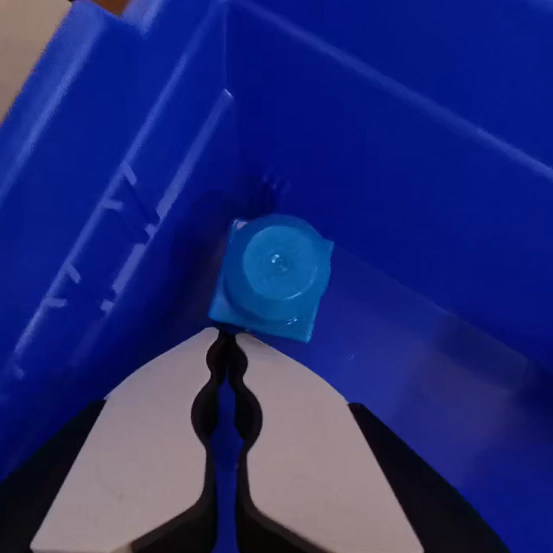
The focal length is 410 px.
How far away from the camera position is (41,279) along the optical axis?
7.7 centimetres

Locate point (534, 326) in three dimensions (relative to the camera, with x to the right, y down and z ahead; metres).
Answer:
(0.086, 0.020, 0.152)

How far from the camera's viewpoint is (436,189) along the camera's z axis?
0.396ft

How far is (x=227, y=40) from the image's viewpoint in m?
0.107

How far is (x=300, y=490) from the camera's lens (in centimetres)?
7.0

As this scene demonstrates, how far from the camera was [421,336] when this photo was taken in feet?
0.540

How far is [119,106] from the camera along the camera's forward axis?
0.080m

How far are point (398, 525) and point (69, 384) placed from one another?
0.088 metres

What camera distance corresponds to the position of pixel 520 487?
0.156 meters

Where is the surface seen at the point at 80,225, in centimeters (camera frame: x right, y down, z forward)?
(-4.0, -0.9, 8.2)

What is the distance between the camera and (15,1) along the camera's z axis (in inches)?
6.87

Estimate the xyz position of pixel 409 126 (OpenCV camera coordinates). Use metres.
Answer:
(0.029, -0.031, 0.107)

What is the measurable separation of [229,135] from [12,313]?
8.1cm

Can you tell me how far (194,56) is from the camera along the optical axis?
0.095 metres
